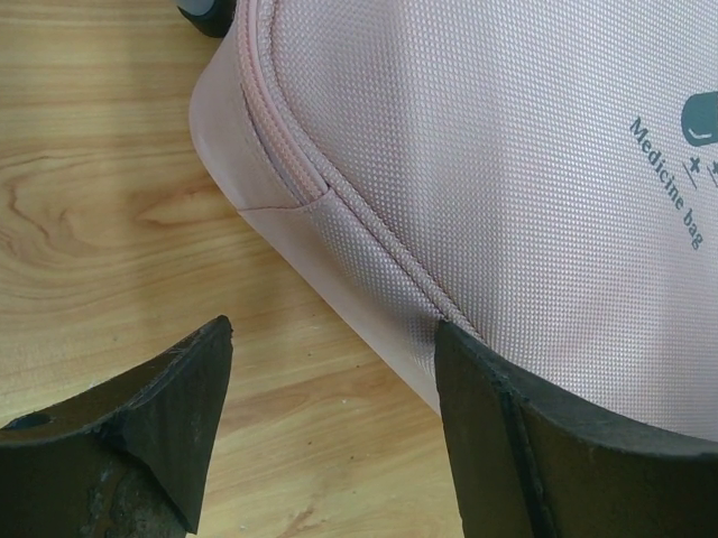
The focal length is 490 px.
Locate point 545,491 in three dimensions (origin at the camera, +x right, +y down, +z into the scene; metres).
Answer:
(0.028, 0.033, 0.073)

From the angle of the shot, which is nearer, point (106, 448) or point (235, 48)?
point (106, 448)

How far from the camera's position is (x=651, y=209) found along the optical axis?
0.539 ft

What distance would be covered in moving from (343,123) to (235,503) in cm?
17.7

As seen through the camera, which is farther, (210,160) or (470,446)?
(210,160)

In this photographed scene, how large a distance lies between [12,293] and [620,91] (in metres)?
0.219

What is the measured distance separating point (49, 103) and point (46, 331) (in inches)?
3.32

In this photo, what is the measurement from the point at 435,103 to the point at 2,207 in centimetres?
15.4

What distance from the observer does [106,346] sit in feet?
0.609

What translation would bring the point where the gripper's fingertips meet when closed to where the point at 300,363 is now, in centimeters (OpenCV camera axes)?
(-1.8, 2.5, 7.3)

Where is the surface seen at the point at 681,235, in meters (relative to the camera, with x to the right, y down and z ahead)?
(0.112, -0.011, 0.172)

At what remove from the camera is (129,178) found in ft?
0.603

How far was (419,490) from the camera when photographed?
0.258 metres

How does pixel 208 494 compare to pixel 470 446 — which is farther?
pixel 208 494

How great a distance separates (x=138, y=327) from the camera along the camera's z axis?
0.190 meters

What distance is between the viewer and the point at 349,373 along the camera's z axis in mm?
233

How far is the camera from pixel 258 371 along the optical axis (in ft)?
0.701

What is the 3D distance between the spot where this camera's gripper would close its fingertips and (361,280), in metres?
0.019

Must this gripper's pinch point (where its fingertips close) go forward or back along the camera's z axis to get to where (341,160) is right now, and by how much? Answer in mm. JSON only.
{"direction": "back", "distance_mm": 22}

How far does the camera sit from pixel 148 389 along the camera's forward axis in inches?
3.44

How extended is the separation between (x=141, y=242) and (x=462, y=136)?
0.129 m

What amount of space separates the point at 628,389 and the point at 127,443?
15.9 centimetres

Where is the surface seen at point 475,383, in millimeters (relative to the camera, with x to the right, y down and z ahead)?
(25, 25, 108)

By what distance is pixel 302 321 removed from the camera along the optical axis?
0.723ft

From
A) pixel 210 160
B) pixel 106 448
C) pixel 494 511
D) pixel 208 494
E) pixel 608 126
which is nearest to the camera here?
pixel 106 448

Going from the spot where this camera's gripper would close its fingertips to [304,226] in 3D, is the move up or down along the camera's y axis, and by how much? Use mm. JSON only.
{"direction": "up", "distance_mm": 32}

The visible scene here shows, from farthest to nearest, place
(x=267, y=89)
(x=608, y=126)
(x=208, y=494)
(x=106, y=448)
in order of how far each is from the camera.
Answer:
1. (x=208, y=494)
2. (x=608, y=126)
3. (x=267, y=89)
4. (x=106, y=448)
